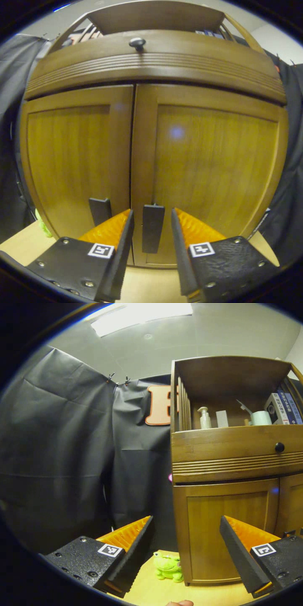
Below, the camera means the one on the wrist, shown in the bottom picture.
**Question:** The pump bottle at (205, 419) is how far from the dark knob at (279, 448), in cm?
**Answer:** 38.9 cm

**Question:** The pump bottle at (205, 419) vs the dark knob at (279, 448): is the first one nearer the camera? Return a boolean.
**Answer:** false

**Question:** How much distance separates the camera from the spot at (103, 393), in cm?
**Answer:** 72.8 cm

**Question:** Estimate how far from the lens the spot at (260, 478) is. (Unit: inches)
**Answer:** 9.1 in

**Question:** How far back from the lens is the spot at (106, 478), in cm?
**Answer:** 62.6 cm

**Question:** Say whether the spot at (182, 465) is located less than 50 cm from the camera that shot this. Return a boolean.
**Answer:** true

